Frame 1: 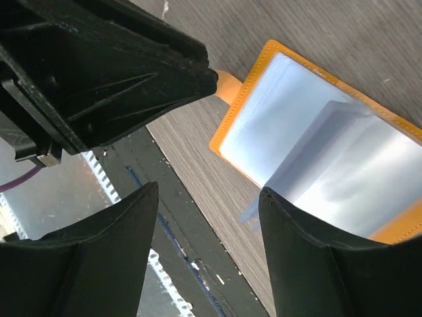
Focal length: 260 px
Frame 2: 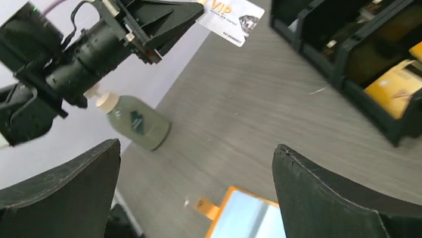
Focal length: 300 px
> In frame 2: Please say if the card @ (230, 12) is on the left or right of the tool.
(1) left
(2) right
(2) right
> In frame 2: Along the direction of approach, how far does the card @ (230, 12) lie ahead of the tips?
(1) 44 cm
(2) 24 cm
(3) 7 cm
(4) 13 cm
(2) 24 cm
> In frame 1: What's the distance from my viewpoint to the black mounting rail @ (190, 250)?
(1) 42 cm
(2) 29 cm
(2) 29 cm
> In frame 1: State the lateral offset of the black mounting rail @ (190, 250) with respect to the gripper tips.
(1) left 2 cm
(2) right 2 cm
(1) left 2 cm
